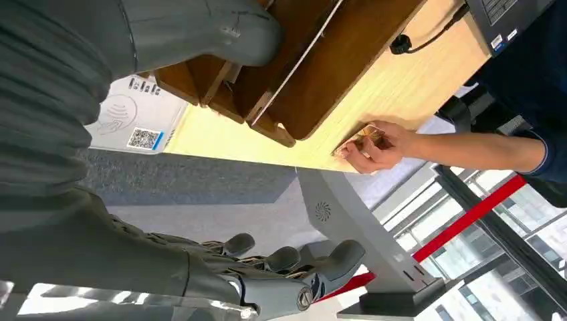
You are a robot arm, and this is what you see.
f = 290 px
| range to the surface at (273, 172) | 2.0 m |
| farther of the surface at (107, 198) and the surface at (233, 220) | the surface at (233, 220) |
| foreground pick, the surface at (249, 220) vs the surface at (117, 140) | the surface at (117, 140) |
| the surface at (233, 220) → the surface at (172, 166) length | 0.9 m |
| the surface at (460, 57) distance from lens | 0.5 m |
| distance from camera to the surface at (172, 166) | 1.5 m |
| Distance (the surface at (273, 172), the surface at (107, 198)) | 1.0 m |
